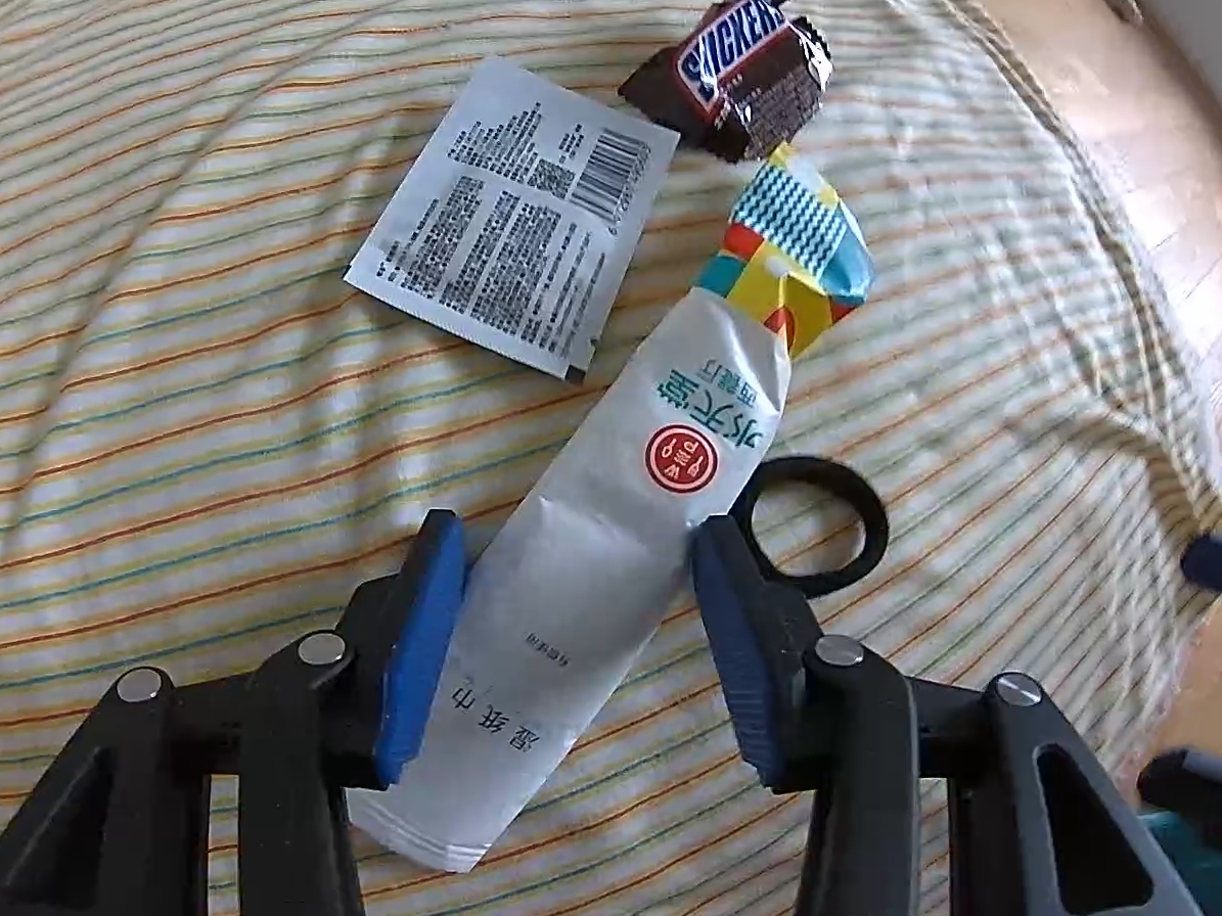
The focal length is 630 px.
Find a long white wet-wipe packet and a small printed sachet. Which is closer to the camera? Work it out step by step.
Long white wet-wipe packet: at (572, 595), depth ≈ 11.4 cm
Small printed sachet: at (515, 227), depth ≈ 14.8 cm
Comparison: 11.4 < 14.8
Closer: long white wet-wipe packet
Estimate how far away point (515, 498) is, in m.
0.13
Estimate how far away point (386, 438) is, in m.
0.13
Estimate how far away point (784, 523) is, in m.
0.14
